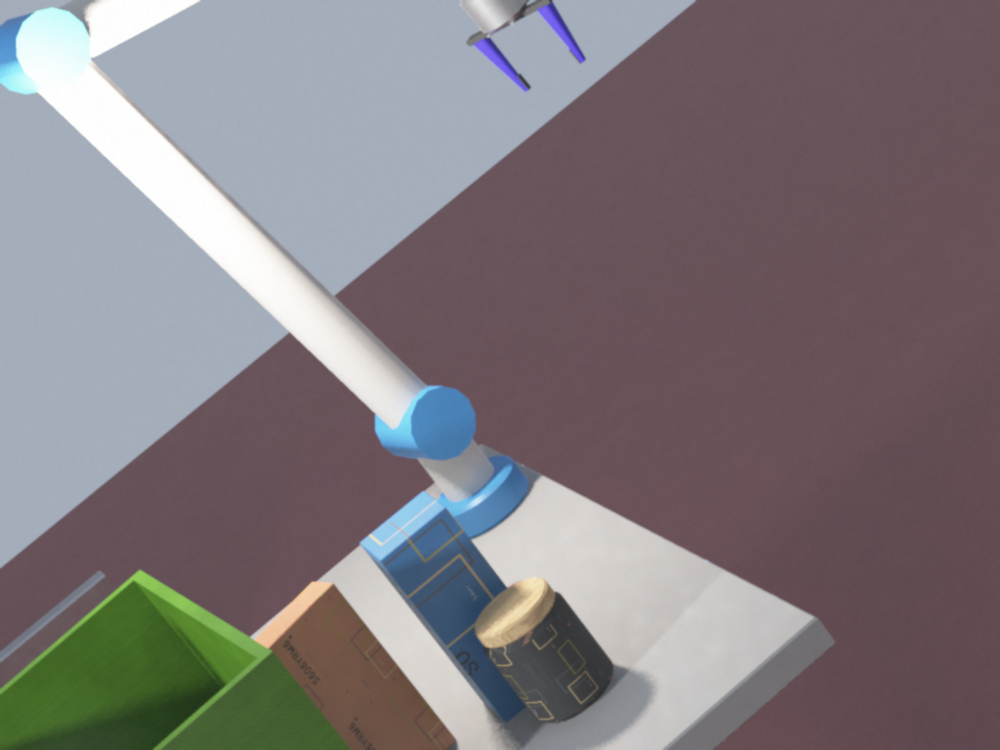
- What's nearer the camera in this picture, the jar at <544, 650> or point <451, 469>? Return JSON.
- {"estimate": "jar at <544, 650>"}
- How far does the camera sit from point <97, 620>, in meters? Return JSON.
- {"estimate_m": 2.79}
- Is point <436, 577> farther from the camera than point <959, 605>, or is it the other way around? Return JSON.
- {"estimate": "point <959, 605>"}
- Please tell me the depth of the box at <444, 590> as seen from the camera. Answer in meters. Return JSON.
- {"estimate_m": 2.58}
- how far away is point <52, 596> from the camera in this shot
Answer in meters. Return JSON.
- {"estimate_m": 6.72}
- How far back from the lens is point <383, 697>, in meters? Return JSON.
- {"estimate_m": 2.61}
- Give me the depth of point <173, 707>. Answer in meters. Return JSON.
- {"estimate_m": 2.82}
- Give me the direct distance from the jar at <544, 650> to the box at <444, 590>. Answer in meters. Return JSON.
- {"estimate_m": 0.11}
